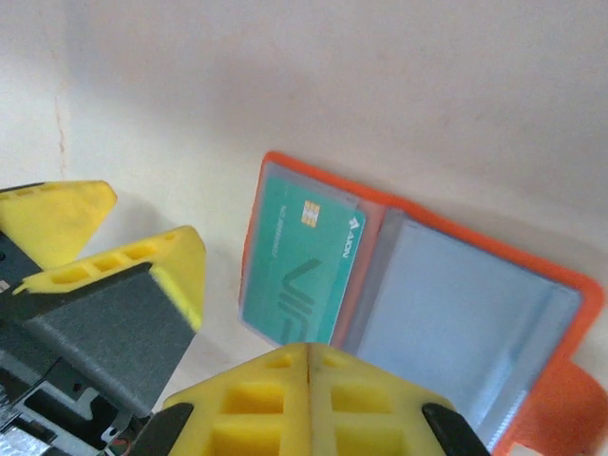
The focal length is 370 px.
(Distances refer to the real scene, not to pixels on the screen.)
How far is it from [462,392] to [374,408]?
0.313 feet

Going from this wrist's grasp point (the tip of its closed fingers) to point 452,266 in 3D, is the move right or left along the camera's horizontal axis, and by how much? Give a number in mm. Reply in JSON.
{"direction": "right", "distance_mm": 56}

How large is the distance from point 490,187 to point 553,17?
55 mm

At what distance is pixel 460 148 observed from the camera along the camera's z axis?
0.452 feet

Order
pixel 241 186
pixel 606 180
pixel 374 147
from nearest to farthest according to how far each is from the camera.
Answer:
pixel 606 180 → pixel 374 147 → pixel 241 186

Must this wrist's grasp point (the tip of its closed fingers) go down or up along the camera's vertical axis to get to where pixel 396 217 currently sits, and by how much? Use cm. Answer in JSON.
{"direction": "up", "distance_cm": 3.8}

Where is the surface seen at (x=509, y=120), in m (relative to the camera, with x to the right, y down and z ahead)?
(0.071, -0.037, 0.127)

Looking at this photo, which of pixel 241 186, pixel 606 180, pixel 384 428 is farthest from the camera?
pixel 241 186

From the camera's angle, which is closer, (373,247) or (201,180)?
(373,247)

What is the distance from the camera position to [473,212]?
0.140 metres

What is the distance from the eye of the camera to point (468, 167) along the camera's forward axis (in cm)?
13.8

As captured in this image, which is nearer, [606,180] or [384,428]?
[384,428]

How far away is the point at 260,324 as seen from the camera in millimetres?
210

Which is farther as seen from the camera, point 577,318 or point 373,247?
point 373,247

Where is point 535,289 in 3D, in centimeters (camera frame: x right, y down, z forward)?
(8.0, 2.1, 12.7)

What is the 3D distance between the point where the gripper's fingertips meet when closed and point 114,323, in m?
0.064

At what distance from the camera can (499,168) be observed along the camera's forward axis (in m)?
0.132

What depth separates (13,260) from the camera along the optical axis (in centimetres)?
19.6

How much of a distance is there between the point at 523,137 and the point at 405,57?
0.052 meters

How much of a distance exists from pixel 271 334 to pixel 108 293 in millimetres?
110

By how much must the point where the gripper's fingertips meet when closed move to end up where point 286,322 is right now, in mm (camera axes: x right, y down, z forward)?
(-10, 16, 103)

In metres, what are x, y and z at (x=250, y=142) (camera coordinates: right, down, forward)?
(-0.027, -0.045, 0.194)

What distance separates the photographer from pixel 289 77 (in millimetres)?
172

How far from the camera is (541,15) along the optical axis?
0.116 meters

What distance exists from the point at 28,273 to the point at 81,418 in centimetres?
11.4

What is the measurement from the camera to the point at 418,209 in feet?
0.496

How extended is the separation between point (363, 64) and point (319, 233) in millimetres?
75
